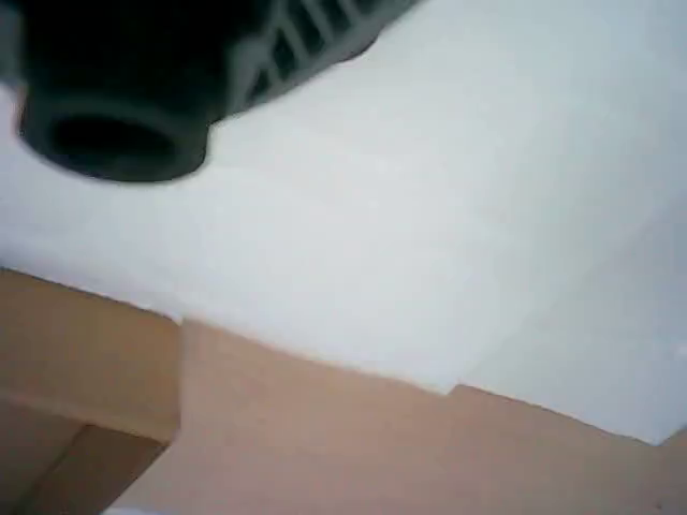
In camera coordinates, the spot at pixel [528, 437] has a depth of 0.200 metres.
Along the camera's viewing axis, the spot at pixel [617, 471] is 0.199 metres out.
